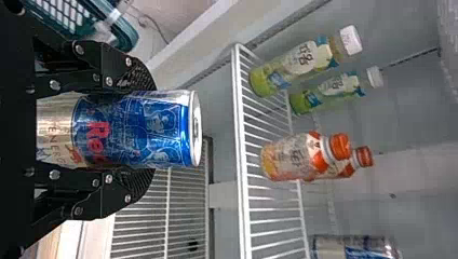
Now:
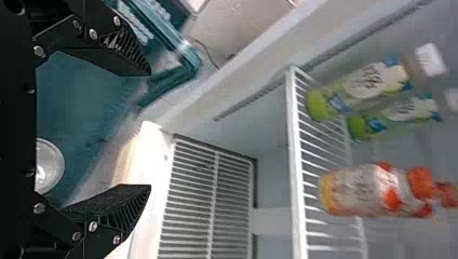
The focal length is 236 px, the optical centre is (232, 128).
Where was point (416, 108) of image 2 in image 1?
[344, 84]
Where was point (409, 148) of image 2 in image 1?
[342, 120]
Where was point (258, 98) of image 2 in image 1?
[207, 76]
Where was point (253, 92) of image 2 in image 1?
[201, 69]
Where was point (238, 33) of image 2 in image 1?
[189, 10]
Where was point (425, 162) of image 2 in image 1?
[353, 132]
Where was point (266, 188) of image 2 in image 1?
[221, 164]
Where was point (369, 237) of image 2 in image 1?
[307, 199]
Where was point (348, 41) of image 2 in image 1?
[286, 21]
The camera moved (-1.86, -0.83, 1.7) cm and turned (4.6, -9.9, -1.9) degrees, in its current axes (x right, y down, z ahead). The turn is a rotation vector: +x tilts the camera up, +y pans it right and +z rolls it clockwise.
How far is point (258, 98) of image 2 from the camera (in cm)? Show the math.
Same point in image 1: (207, 76)
Lens distortion: small
Corrected for the turn = (207, 76) rotated by (-4.6, 9.9, 1.9) degrees = (249, 96)
Parallax in x = 249 - 258 = -9 px, too small to triangulate
Depth ≈ 53.2 cm
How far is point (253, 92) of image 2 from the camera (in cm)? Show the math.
Same point in image 1: (201, 69)
Lens distortion: small
Corrected for the turn = (201, 69) rotated by (-4.6, 9.9, 1.9) degrees = (244, 89)
Parallax in x = 244 - 253 = -9 px, too small to triangulate
Depth ≈ 50.9 cm
